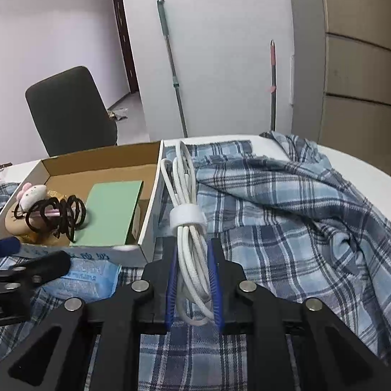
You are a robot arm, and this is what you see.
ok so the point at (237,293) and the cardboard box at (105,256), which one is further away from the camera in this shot The cardboard box at (105,256)
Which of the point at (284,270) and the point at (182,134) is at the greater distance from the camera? The point at (182,134)
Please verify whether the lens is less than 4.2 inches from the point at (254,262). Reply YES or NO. NO
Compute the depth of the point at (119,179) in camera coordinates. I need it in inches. About 12.7 inches
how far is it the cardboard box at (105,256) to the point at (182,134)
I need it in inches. About 52.2 inches
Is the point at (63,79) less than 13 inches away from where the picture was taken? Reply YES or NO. NO
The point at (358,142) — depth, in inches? About 30.9 inches
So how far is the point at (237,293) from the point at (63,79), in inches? About 42.9 inches
